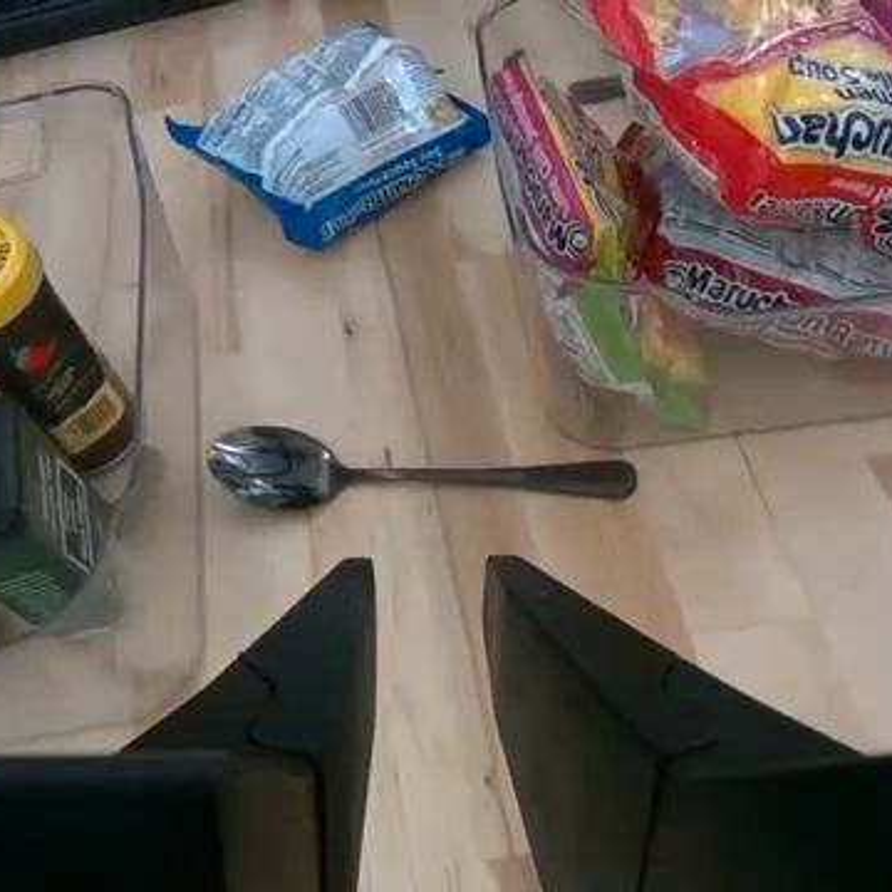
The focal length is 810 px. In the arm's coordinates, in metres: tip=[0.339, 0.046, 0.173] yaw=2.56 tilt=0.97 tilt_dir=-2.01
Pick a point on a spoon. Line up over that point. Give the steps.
Spoon: pixel (278, 467)
Spot straight below the gripper: (515, 834)
Gap right in the image: about -0.080 m
Gap up in the image: about 0.135 m
Image right, in the arm's axes = (cos(yaw), sin(yaw)) = (cos(2.56), sin(2.56)) = (-0.836, 0.549)
Image up, in the arm's axes = (-sin(yaw), cos(yaw)) = (-0.549, -0.836)
Move = gap right * image right + gap up * image up = -0.080 * (-0.836, 0.549) + 0.135 * (-0.549, -0.836) = (-0.007, -0.157) m
New position = tip + move = (0.339, 0.046) + (-0.007, -0.157) = (0.332, -0.111) m
Length of the move = sqrt((-0.007)^2 + (-0.157)^2) = 0.157 m
Lined up before moving (within 0.02 m)? 0.157 >= 0.02, so no
